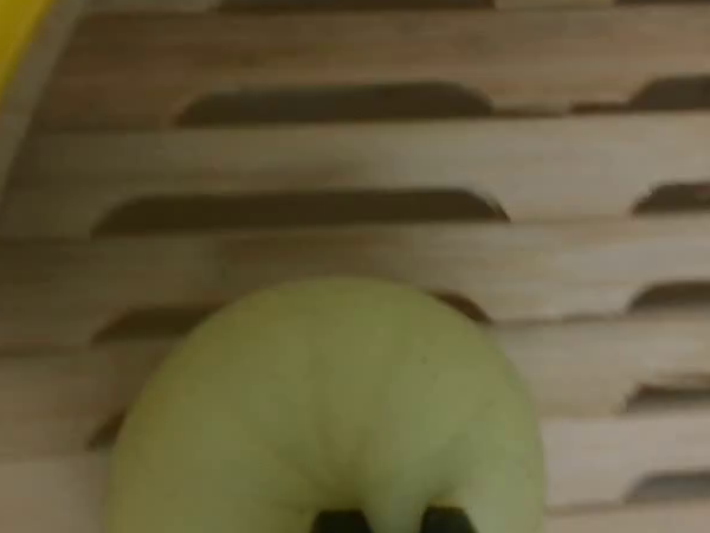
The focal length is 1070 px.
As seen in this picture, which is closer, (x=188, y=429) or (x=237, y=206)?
(x=188, y=429)

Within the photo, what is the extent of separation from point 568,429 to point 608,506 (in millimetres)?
13

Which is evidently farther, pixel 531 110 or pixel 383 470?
pixel 531 110

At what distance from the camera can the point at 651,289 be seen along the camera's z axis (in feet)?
0.485

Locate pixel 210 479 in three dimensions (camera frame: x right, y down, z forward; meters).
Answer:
(-0.016, 0.023, 0.116)

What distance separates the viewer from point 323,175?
0.141 m

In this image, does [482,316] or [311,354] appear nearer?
[311,354]

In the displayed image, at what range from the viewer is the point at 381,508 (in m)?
0.115

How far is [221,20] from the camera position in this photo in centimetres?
13.7

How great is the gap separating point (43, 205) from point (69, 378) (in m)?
0.023

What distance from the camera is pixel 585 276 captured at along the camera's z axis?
0.479 feet

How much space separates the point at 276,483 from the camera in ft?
0.378

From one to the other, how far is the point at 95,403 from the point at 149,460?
0.079ft

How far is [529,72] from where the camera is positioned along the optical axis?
143 millimetres

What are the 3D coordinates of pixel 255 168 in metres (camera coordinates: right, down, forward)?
(-0.013, -0.013, 0.140)

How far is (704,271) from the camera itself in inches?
5.86

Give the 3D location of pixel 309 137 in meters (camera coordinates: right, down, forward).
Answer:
(-0.006, -0.017, 0.140)

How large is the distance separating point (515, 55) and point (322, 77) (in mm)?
26

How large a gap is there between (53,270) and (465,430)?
5.7 centimetres

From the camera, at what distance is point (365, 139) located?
0.141 m

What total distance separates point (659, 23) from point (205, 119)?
62 mm
